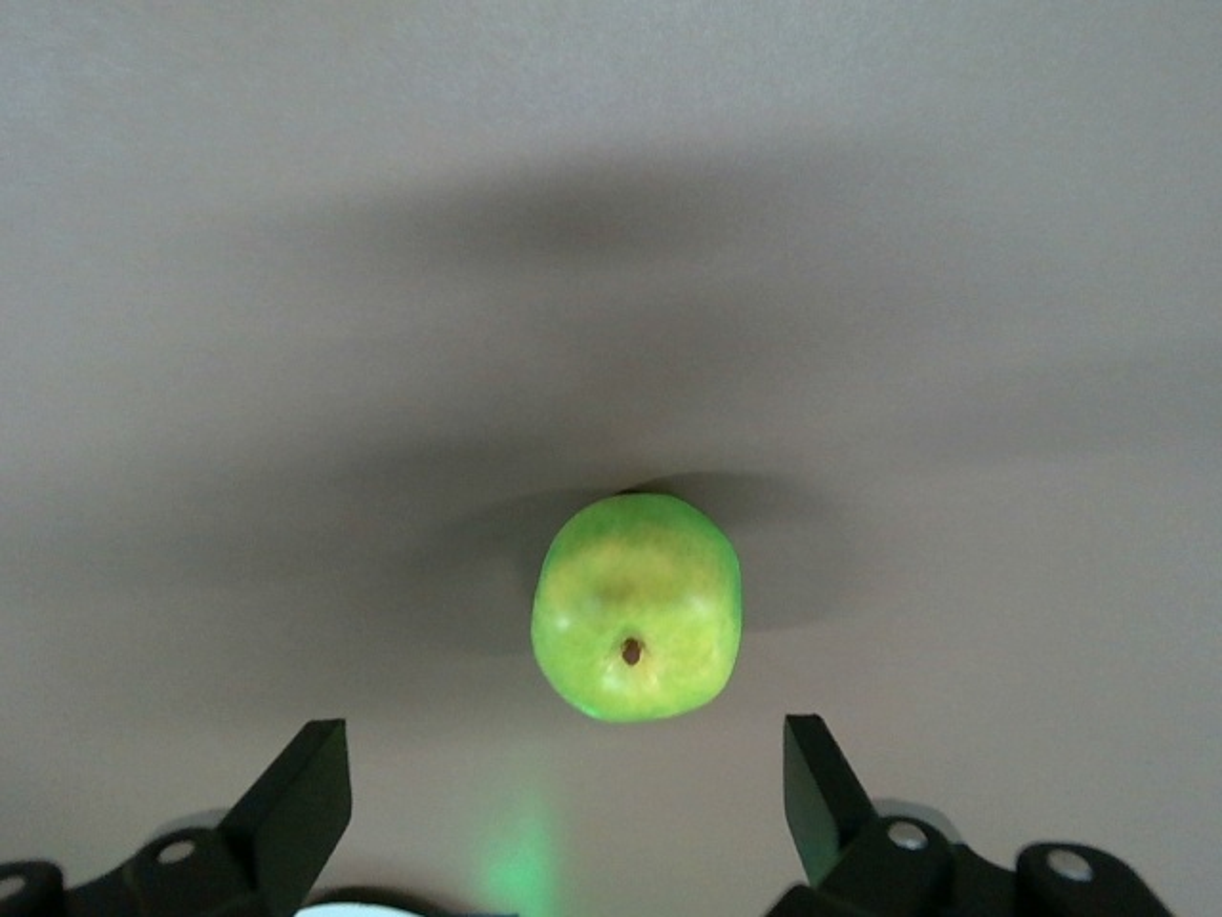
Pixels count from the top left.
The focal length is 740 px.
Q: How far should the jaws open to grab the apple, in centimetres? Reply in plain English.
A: Best guess: 7.5 cm.
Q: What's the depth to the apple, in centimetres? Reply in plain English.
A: Approximately 25.1 cm.
